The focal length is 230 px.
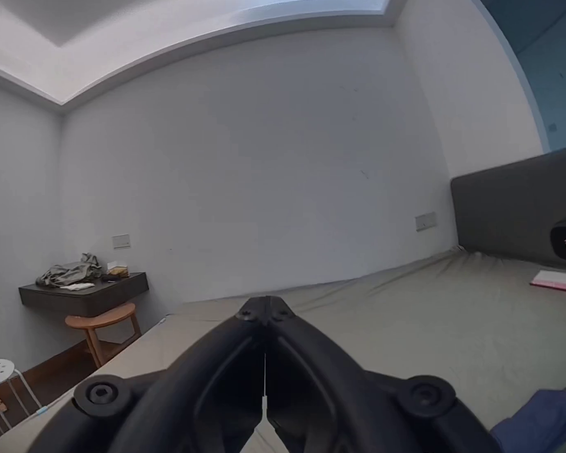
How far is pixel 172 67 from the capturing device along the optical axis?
141.1 centimetres

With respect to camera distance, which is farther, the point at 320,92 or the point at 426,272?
the point at 320,92

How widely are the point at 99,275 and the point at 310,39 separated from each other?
2390mm

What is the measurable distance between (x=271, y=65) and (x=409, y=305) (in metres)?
1.701

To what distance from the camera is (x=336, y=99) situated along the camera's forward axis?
140.6 centimetres

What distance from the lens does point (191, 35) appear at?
4.223ft

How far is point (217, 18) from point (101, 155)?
1.471m

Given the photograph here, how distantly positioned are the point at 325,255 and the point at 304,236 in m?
0.179

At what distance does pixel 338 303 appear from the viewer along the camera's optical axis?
113.9 cm

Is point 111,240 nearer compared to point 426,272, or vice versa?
point 426,272

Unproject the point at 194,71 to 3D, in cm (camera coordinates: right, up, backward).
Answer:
(-66.6, 116.9, -141.1)

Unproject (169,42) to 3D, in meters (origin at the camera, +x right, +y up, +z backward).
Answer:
(-0.887, 1.445, -1.294)

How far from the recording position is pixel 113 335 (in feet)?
4.978

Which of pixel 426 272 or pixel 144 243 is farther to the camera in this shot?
pixel 144 243

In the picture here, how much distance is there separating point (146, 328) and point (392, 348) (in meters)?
1.699

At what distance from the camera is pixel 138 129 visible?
4.728ft

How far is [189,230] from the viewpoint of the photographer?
147.3 centimetres

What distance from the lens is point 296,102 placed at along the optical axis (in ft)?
4.637

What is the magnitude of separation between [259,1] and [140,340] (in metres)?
2.452

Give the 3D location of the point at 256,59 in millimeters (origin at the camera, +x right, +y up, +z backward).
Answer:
(-176, 1212, -1399)

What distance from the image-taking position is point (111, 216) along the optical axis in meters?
1.478
